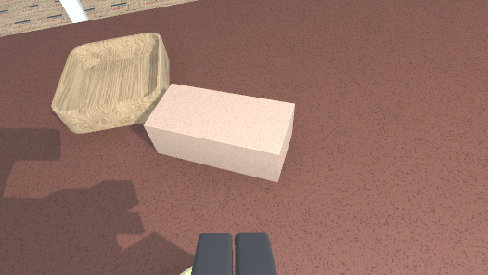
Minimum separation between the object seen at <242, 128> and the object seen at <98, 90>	2.2 cm
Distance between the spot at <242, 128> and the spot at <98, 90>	25.8 cm
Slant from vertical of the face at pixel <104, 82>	90 degrees
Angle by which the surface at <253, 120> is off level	0 degrees
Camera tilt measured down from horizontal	51 degrees
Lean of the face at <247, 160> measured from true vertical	0 degrees
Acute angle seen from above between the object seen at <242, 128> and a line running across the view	18 degrees
